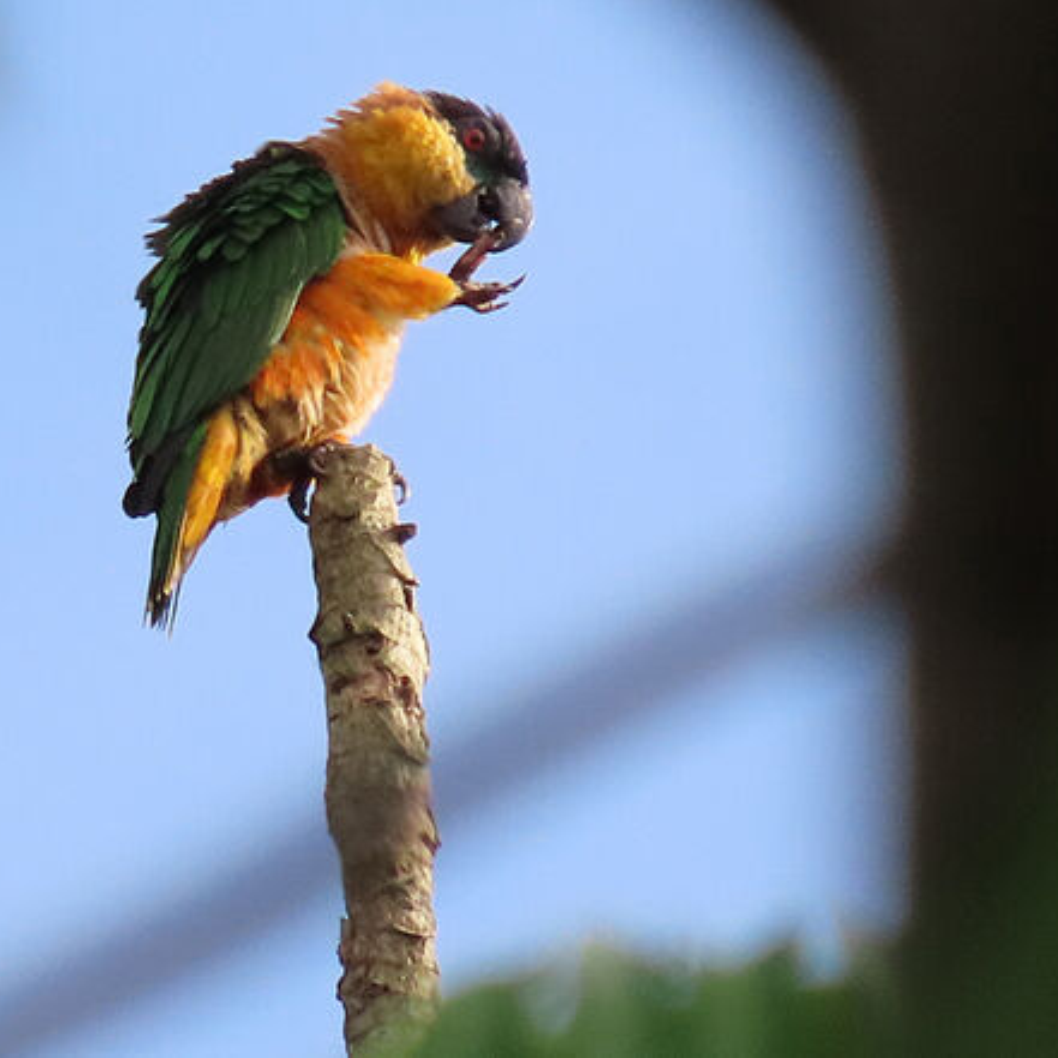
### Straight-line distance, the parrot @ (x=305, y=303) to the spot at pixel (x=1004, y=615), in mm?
675 mm

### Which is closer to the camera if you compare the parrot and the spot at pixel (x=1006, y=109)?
the spot at pixel (x=1006, y=109)

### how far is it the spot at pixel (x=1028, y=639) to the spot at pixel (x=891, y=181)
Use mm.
67 mm

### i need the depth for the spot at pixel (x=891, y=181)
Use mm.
436 mm

